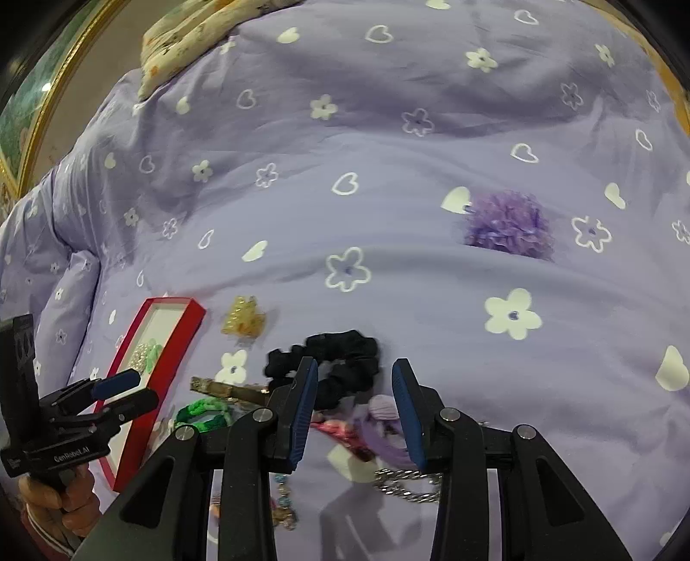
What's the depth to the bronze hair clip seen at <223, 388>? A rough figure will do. Its depth is about 16 cm.
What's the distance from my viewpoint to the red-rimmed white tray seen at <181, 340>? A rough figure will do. I'd estimate 27 cm.
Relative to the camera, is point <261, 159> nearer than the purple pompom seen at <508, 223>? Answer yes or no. No.
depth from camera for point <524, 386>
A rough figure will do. Somewhere near 13 cm.
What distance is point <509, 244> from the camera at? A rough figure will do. That's 18 cm.
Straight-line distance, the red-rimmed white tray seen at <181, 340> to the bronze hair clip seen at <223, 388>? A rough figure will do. About 16 cm, straight-line.
